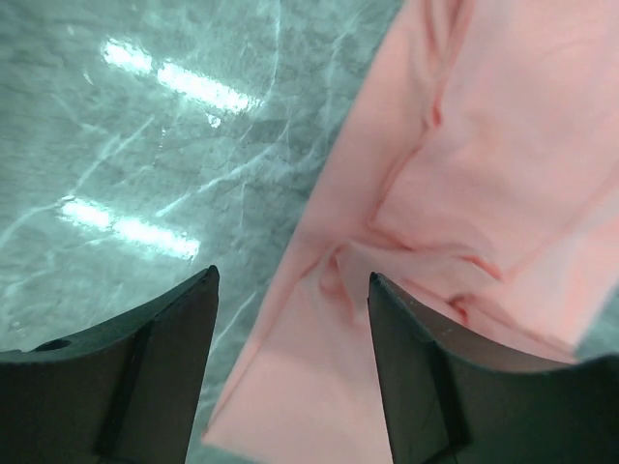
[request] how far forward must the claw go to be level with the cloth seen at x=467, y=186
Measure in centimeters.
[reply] Still 10.1 cm.
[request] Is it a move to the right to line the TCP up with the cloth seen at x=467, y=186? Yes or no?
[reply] Yes.
